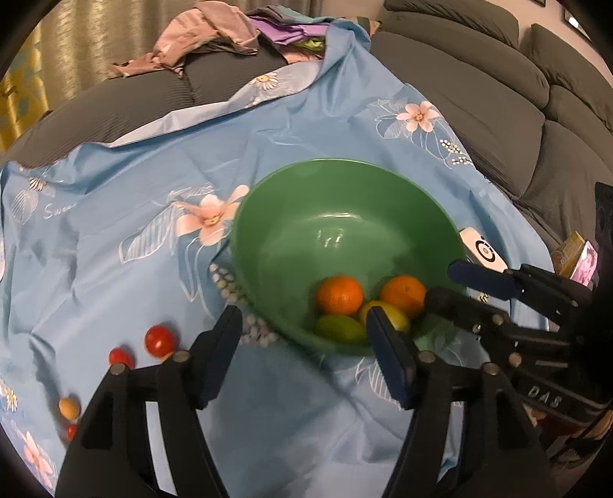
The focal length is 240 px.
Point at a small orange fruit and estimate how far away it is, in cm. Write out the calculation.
Pixel: (339, 294)
Edge pixels: (316, 293), (363, 296)
Apparent size = sqrt((363 - 316)^2 + (296 - 293)^2) = 47 px
True size ≈ 4.1 cm
Distance from the camera = focal length * true size / apparent size = 240 * 4.1 / 47 = 20.9 cm
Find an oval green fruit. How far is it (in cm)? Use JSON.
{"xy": [343, 329], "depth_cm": 16.8}
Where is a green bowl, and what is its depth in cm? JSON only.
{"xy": [316, 220], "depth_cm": 27.6}
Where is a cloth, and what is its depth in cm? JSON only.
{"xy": [297, 422], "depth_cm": 13.8}
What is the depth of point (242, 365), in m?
0.177
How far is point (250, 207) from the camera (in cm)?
20.1
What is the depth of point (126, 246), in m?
0.212
